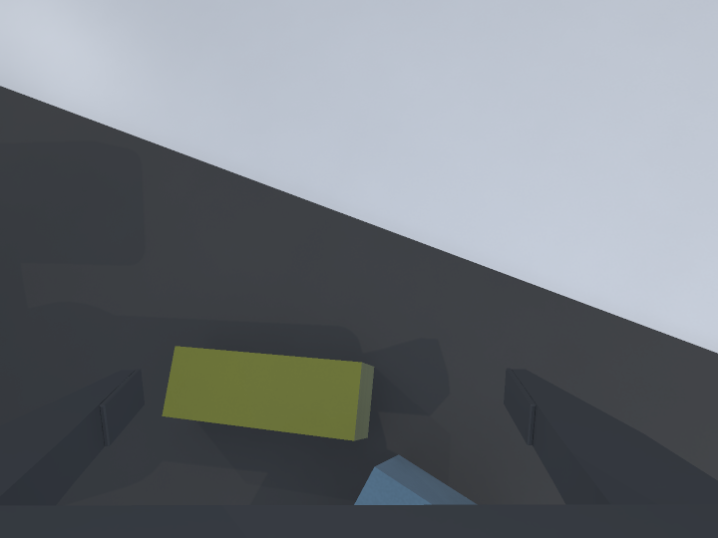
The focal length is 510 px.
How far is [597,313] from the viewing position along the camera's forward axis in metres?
0.172

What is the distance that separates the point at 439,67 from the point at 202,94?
0.361 ft

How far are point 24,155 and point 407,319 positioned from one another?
0.689ft

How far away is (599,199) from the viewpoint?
7.23 inches

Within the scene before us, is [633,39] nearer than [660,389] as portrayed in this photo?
No

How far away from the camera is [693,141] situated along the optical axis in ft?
0.594

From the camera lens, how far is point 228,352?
0.180 metres

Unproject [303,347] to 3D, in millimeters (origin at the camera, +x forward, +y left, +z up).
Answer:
(194, 21, -30)

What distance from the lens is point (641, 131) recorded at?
0.611 feet

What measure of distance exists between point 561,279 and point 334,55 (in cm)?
13.7

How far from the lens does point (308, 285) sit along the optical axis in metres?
0.200

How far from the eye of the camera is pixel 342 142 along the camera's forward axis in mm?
215

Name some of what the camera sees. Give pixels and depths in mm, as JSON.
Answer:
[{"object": "block", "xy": [270, 392], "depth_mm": 173}]

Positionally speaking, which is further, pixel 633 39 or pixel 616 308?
pixel 633 39

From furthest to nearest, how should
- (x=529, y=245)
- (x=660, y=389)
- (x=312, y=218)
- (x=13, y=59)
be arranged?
(x=13, y=59), (x=312, y=218), (x=529, y=245), (x=660, y=389)

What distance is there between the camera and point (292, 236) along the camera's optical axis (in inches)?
8.17

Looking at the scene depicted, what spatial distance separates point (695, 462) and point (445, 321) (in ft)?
0.283

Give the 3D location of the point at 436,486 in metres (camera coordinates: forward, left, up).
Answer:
(0.158, -0.024, -0.067)
